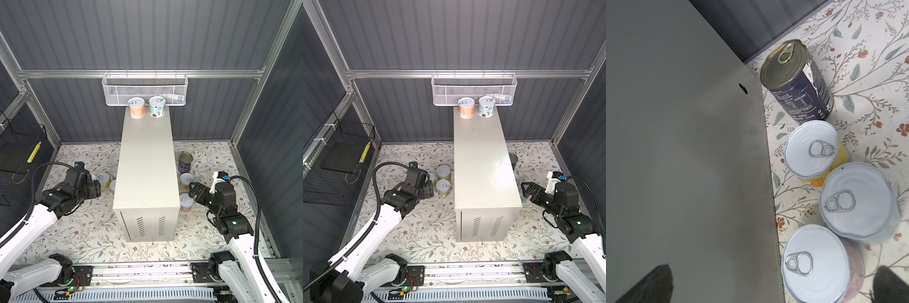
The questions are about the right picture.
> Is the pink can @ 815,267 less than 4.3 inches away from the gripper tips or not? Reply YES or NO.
NO
